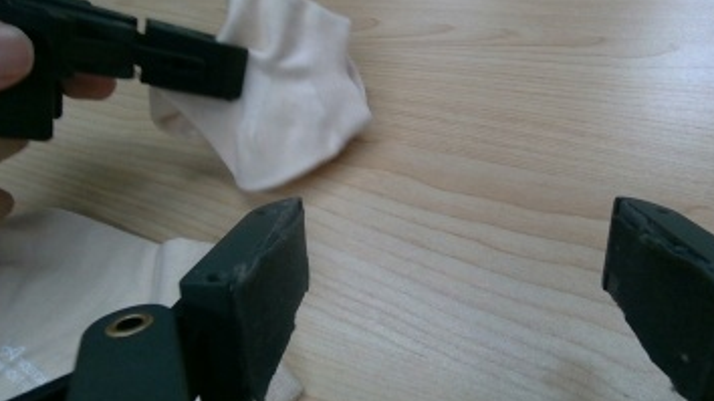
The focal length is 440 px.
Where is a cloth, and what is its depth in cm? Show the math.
Location: (275, 131)
Edge pixels: (220, 156), (332, 14)
Apparent size = √((332 - 220)² + (156 - 14)²) = 181 px
Real size ≈ 8.5 cm
Distance from the camera = focal length × real size / apparent size = 440 × 8.5 / 181 = 20.7 cm
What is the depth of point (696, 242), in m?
0.075
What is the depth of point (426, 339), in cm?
14.7
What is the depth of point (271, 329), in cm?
7.9
